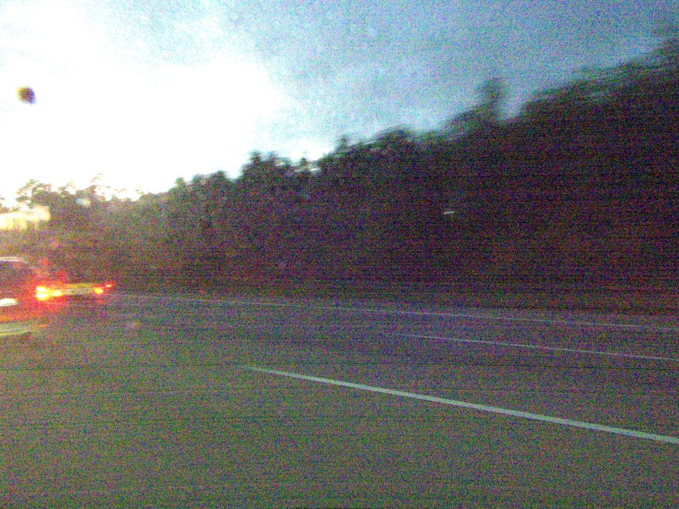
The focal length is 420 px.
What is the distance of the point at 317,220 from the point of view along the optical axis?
147 feet

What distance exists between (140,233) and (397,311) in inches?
2063

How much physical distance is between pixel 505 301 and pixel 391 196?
68.4ft

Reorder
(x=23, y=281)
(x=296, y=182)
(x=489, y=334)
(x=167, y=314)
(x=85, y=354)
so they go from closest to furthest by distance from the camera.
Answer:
(x=23, y=281)
(x=85, y=354)
(x=489, y=334)
(x=167, y=314)
(x=296, y=182)

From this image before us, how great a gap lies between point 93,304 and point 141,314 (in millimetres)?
5137

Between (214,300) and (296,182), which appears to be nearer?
(214,300)

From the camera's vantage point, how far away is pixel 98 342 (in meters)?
8.29

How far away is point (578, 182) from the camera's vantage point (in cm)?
2759

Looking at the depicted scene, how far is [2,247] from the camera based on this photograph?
20254mm

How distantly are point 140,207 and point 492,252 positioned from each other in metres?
48.2

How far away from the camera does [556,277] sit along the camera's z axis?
26408 mm

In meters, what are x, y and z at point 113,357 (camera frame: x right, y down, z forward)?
(-3.77, 1.66, 6.95)

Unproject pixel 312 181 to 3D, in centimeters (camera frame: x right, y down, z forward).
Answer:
(-330, -841, 5040)

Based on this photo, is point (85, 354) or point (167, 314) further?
point (167, 314)

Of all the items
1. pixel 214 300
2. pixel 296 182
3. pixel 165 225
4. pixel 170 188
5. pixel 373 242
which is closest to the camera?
pixel 214 300

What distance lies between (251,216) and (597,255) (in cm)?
3738

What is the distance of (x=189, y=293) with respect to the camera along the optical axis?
73.7ft

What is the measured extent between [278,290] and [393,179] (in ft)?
57.2

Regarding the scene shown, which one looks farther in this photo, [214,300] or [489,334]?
[214,300]

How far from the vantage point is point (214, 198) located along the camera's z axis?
5706 cm

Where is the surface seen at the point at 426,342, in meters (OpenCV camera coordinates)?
(1.69, 1.66, 8.10)

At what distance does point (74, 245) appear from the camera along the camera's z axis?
17.2 metres

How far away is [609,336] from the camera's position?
29.0 feet
